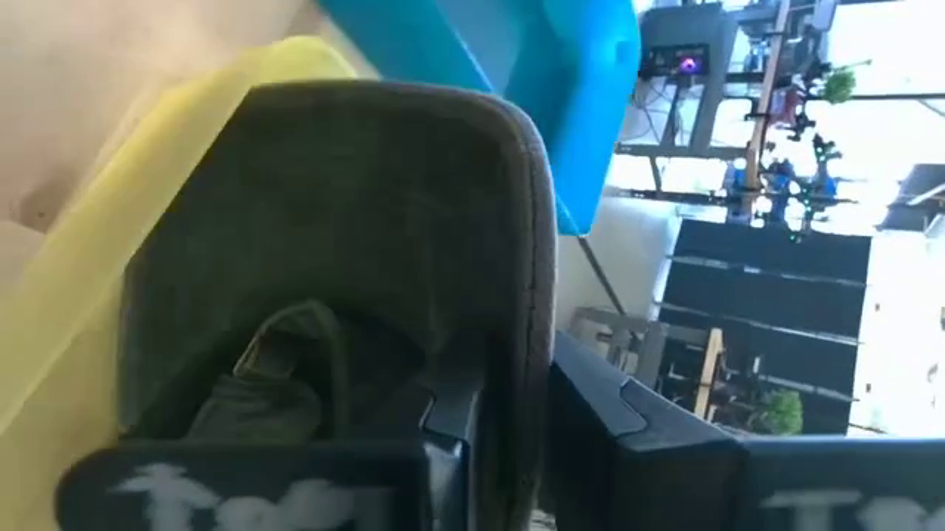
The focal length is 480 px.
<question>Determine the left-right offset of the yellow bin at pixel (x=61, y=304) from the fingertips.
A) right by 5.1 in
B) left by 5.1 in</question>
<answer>B</answer>
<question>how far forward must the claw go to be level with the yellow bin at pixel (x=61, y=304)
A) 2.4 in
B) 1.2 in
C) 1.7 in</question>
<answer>B</answer>
